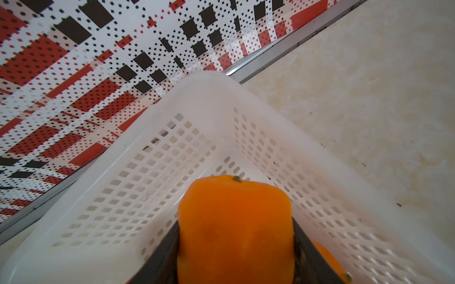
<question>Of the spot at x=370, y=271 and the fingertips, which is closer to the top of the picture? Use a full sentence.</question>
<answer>The fingertips are closer to the top edge than the spot at x=370, y=271.</answer>
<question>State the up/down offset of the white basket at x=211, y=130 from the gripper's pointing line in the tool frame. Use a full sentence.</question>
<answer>Measured in the wrist cam image, the white basket's vertical distance from the end effector's aim line is 0.7 cm up.</answer>
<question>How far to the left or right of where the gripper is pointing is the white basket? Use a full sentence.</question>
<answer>The arm's lateral step to align the jaws with the white basket is 2.4 cm left.</answer>
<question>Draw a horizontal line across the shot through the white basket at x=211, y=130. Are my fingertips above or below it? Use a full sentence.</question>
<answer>The fingertips appear below the white basket at x=211, y=130 in the shot.</answer>
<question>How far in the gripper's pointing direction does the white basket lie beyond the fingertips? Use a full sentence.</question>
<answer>Moving straight along its axis, the tool tip reaches the level of the white basket after 12.3 cm.</answer>
